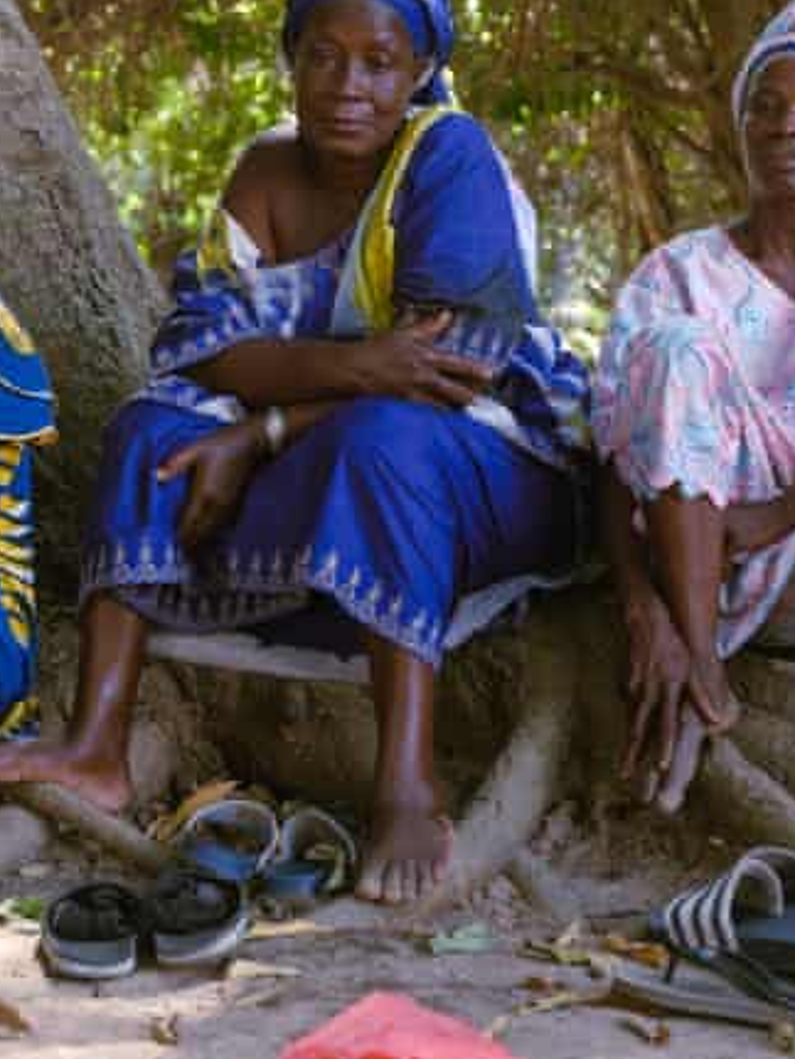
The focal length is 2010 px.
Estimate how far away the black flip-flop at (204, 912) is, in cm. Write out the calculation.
Edge pixels: (145, 918), (250, 918)
Actual size ≈ 15.6 cm
Size in the image = 250 - 145 = 105 px
Distance from the camera = focal length * actual size / size in the image = 2010 * 15.6 / 105 = 298.6 cm
